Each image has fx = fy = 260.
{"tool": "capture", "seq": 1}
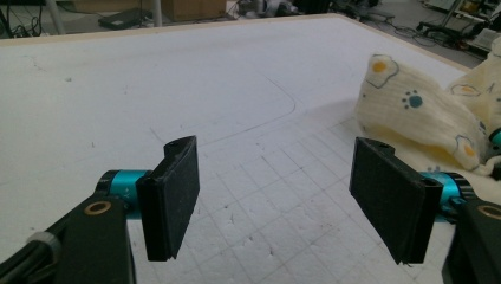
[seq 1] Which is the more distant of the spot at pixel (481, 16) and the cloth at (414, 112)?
Looks like the spot at pixel (481, 16).
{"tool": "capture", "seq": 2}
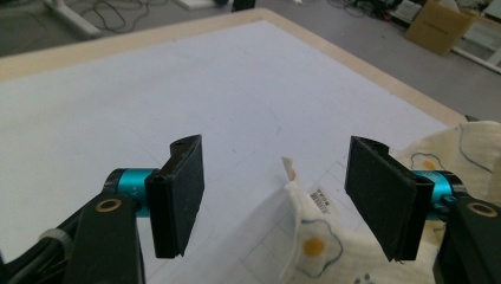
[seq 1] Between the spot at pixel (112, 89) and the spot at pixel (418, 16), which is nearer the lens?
The spot at pixel (112, 89), I think.
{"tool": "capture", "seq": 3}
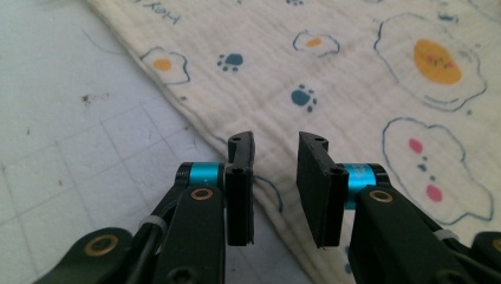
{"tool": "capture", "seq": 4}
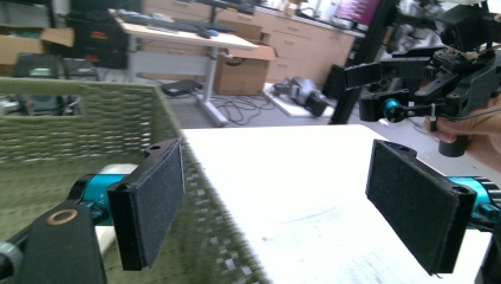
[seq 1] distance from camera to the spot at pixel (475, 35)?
Roughly 2.798 meters.
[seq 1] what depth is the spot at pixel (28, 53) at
Roughly 0.269 meters.
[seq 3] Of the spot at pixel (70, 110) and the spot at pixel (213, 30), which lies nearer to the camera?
That would be the spot at pixel (70, 110).
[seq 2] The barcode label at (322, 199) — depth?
Approximately 0.219 meters.
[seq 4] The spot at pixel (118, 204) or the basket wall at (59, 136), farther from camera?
I think the basket wall at (59, 136).
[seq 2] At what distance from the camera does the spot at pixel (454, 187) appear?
I'd estimate 0.074 meters.
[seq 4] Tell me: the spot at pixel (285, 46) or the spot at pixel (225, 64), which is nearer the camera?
Should be the spot at pixel (225, 64).
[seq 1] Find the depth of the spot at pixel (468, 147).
Approximately 0.196 meters.
